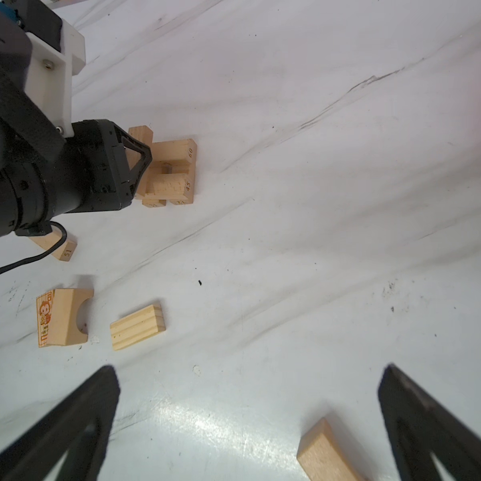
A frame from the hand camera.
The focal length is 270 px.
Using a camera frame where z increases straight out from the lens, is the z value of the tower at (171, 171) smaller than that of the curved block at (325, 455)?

no

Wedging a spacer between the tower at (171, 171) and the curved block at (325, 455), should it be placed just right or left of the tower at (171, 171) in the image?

right

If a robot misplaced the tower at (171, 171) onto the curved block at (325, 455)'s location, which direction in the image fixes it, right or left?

left

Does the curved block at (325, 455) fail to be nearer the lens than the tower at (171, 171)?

no

